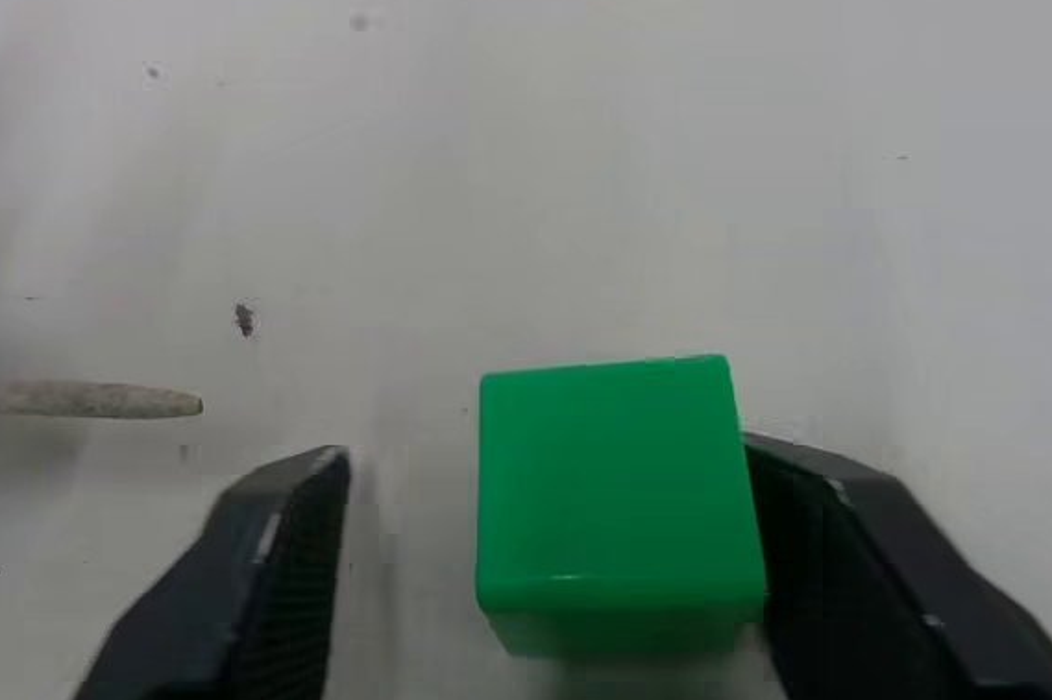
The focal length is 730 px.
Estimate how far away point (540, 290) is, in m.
0.124
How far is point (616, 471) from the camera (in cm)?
8.0
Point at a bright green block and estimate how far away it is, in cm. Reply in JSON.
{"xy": [618, 549], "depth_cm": 7.6}
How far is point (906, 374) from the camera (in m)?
0.106
